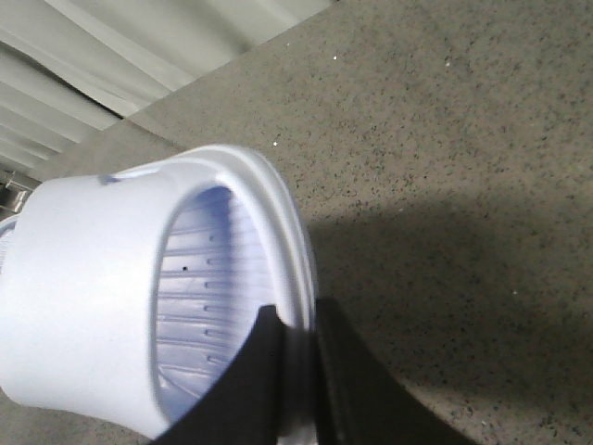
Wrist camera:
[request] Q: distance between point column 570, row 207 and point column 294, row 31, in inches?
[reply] 15.7 in
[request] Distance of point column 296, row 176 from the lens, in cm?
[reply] 40.4 cm or so.
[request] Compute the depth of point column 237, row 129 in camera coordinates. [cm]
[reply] That's 53.1 cm.
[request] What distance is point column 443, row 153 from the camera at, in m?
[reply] 0.299 m.
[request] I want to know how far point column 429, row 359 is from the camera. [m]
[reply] 0.245 m, roughly.
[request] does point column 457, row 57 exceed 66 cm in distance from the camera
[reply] No.
